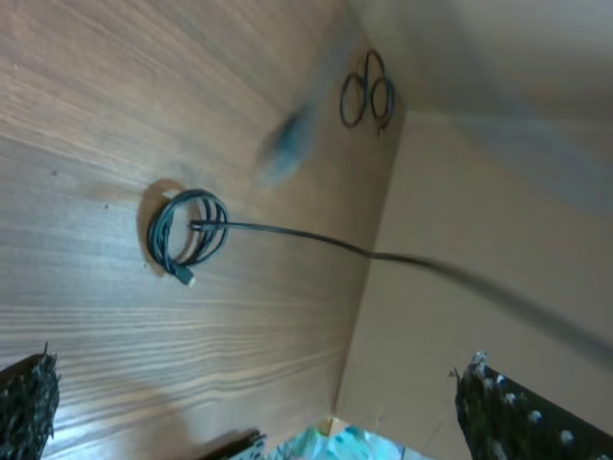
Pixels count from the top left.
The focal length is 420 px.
- i need the depth for the surface at [233, 344]
- Around 59.5 centimeters.
- i need the depth for the surface at [120, 220]
- Around 38.1 centimeters.
- i need the depth for the surface at [320, 155]
- Around 72.0 centimeters.
- i need the depth for the surface at [54, 63]
- Around 29.9 centimeters.
- i need the depth for the surface at [456, 163]
- Around 104.2 centimeters.
- i need the depth for the surface at [122, 74]
- Around 35.5 centimeters.
